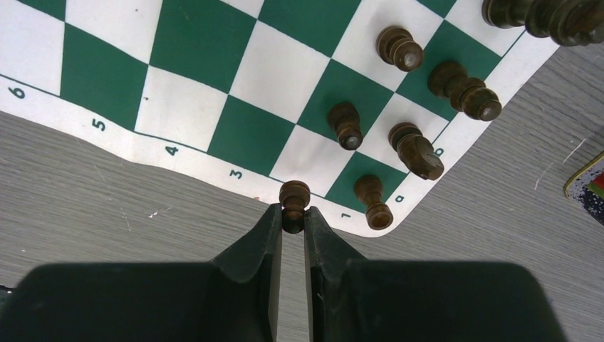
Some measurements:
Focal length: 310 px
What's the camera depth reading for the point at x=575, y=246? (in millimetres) 228 mm
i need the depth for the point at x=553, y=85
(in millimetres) 156 mm
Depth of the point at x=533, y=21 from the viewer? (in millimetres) 107 mm
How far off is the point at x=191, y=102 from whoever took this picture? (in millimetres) 152 mm
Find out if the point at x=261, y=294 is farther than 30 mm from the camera yes
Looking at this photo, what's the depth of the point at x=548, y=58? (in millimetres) 148 mm
